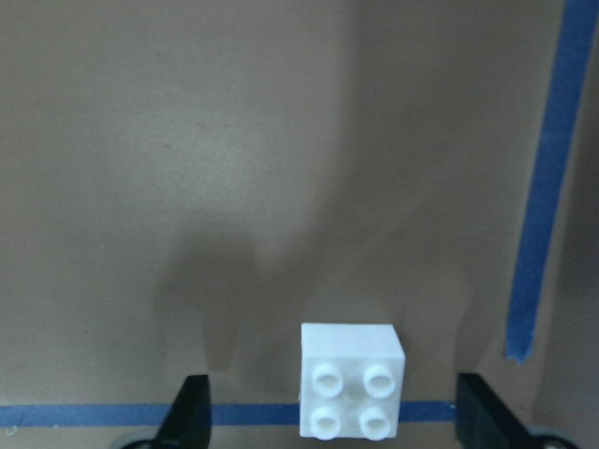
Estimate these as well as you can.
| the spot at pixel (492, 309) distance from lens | 6.0 in |
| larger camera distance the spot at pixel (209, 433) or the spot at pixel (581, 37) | the spot at pixel (209, 433) |
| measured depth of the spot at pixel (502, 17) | 4.8 in |
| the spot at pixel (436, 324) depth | 6.1 in |
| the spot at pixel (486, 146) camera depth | 5.3 in |
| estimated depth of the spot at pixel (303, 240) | 5.6 in |
